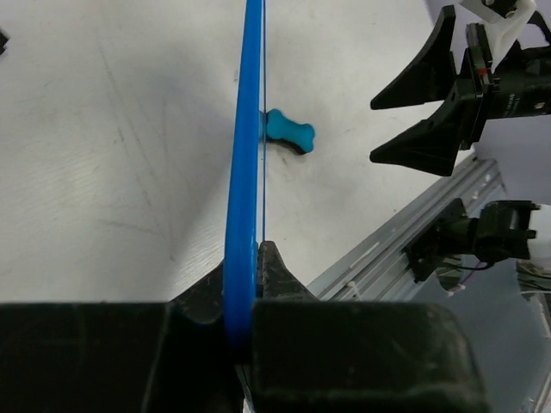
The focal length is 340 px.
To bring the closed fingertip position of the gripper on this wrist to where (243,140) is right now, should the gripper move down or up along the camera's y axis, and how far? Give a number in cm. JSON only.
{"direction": "up", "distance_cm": 3.3}

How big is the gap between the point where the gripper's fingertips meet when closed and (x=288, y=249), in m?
0.28

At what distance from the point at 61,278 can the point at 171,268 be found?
0.10 metres

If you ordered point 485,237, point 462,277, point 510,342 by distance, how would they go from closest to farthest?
point 485,237
point 462,277
point 510,342

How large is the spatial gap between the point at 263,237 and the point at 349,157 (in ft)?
0.64

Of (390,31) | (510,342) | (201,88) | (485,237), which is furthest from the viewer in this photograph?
(510,342)

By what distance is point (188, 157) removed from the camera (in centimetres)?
36.3

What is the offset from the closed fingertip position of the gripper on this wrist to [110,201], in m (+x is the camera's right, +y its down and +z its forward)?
(-0.144, -0.024, 0.167)

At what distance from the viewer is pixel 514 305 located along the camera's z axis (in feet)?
2.49

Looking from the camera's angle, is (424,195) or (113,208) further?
(424,195)

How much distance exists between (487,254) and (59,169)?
573 mm

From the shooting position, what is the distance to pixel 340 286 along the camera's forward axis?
47.2 centimetres

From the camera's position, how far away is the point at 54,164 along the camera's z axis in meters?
0.29

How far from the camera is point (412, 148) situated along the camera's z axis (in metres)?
0.33

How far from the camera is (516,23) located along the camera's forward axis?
24.5cm

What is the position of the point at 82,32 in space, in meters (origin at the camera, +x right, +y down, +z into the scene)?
(-0.176, -0.168, 0.315)

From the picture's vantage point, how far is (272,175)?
42.2 centimetres

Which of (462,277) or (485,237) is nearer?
(485,237)

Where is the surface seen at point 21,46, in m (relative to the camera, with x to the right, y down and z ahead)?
(-0.213, -0.140, 0.288)

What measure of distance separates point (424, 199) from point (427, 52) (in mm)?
325

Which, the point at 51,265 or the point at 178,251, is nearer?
the point at 51,265

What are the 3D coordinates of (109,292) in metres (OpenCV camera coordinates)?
(-0.147, 0.076, 0.310)

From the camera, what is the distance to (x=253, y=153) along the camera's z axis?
0.256 ft

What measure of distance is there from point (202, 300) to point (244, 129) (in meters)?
0.04

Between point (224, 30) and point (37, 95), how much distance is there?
218mm

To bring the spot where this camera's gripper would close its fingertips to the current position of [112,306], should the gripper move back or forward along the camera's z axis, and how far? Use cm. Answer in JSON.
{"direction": "back", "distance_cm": 11.4}

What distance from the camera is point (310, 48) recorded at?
0.48m
